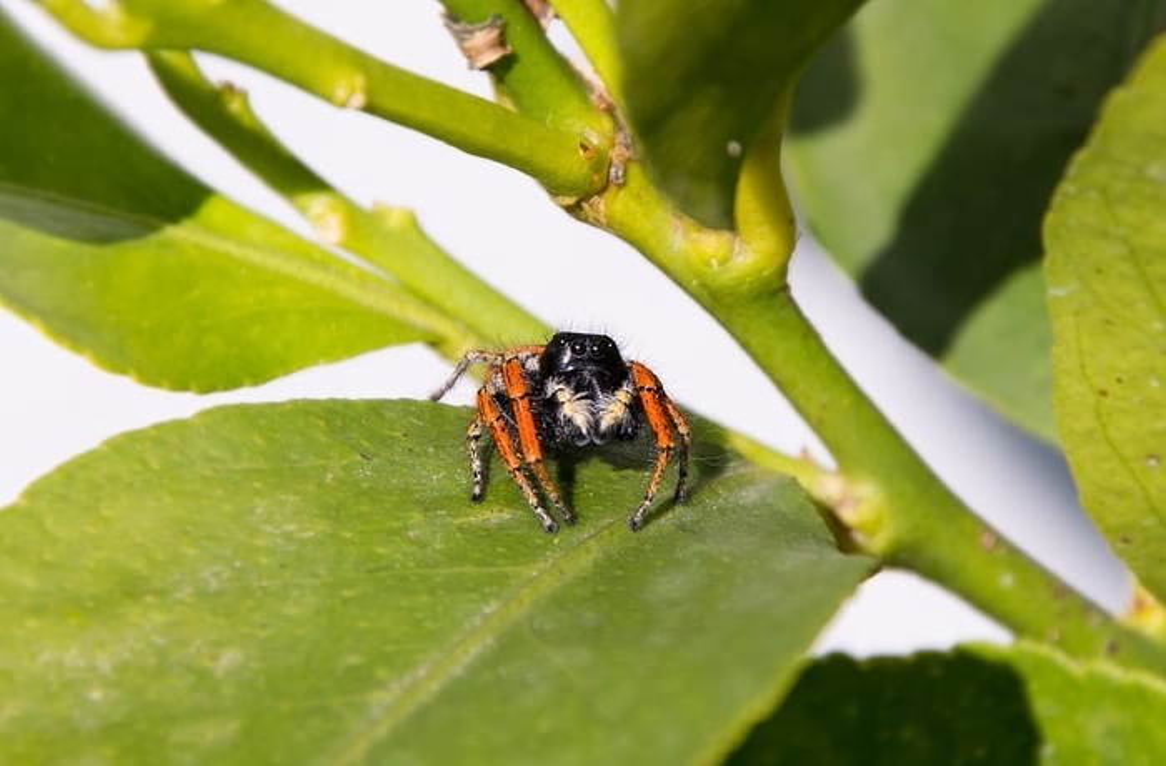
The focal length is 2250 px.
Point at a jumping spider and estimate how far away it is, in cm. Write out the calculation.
Pixel: (570, 413)
Edge pixels: (430, 397), (687, 430)
Apparent size = sqrt((687 - 430)**2 + (430 - 397)**2) = 259 px
Physical size ~ 1.3 cm
Depth = focal length * physical size / apparent size = 2250 * 1.3 / 259 = 11.3 cm
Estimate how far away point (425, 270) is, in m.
0.107
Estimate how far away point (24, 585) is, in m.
0.090
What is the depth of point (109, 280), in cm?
10.3
